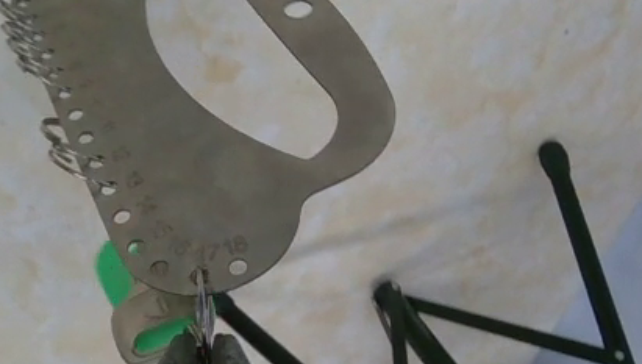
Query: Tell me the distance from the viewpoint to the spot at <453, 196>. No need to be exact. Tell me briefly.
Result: Depth: 0.50 m.
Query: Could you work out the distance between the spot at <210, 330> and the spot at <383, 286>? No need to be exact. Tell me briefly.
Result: Just about 0.39 m.
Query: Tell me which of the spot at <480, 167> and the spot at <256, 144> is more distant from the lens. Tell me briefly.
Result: The spot at <480, 167>, I'd say.
